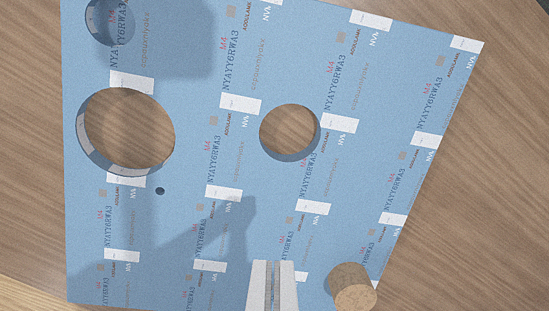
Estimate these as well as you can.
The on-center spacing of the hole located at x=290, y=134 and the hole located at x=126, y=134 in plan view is 8 centimeters.
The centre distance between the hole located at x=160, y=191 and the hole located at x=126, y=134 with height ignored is 4 centimeters.
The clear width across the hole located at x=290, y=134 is 3 centimeters.
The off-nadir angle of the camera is 24°.
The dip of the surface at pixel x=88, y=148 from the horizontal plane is 90°.
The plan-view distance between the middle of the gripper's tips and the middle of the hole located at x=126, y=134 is 8 centimeters.
